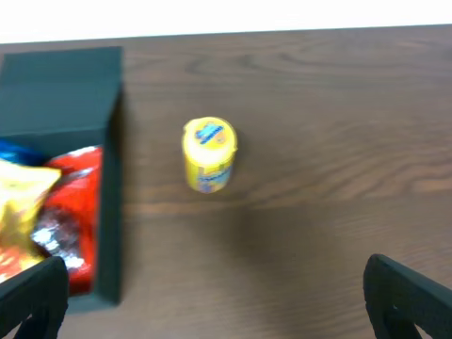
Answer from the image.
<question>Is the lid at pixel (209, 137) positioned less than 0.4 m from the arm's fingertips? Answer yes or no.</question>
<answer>yes</answer>
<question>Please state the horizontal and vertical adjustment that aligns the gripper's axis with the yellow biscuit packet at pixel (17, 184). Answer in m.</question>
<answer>left: 0.184 m; down: 0.061 m</answer>
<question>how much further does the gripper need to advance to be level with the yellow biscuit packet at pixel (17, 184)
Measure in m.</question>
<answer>0.180 m</answer>
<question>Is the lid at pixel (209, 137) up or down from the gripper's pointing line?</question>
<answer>down</answer>
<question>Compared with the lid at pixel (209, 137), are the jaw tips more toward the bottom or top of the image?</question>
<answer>bottom</answer>
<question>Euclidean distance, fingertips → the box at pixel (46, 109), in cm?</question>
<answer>37.3 cm</answer>
